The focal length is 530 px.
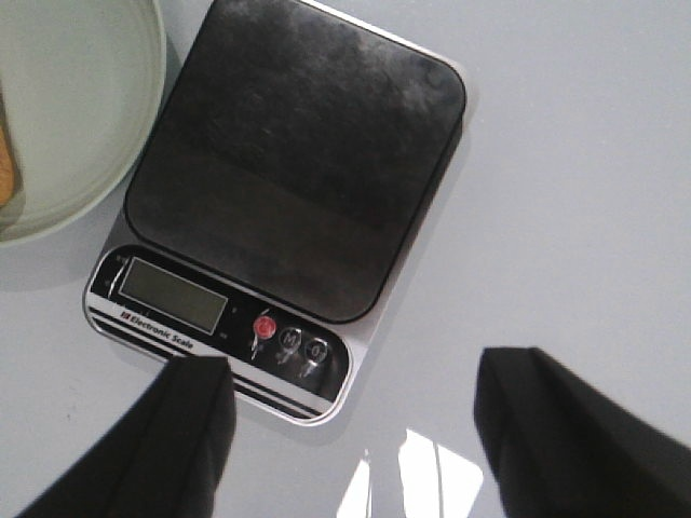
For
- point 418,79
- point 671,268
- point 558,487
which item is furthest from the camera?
point 671,268

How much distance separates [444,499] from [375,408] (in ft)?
0.201

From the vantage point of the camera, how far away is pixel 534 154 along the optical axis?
30.0 cm

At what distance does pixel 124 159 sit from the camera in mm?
283

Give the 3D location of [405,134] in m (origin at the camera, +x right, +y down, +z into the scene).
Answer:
(0.031, -0.055, 0.263)

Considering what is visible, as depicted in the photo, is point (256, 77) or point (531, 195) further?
point (531, 195)

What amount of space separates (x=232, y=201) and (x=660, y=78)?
0.806ft

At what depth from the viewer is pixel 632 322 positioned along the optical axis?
0.295 meters

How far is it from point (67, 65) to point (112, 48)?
0.092 ft

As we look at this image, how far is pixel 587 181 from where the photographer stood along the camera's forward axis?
29.9 centimetres

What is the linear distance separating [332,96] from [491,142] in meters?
0.098

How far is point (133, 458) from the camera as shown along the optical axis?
0.085m

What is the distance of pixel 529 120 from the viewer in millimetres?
301

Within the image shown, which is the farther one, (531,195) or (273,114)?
(531,195)

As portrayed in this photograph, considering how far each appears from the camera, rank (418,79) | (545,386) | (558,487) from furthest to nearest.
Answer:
(418,79)
(545,386)
(558,487)

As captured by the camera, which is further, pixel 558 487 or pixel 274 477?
pixel 274 477

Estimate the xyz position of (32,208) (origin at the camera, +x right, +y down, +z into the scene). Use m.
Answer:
(-0.172, -0.021, 0.298)

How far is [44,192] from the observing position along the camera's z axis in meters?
0.299

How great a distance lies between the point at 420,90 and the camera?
0.864 ft

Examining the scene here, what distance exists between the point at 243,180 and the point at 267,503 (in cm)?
17.8

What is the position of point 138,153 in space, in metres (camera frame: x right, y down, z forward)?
(-0.104, -0.047, 0.274)

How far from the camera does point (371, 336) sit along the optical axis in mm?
274

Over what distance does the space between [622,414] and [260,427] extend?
242 mm
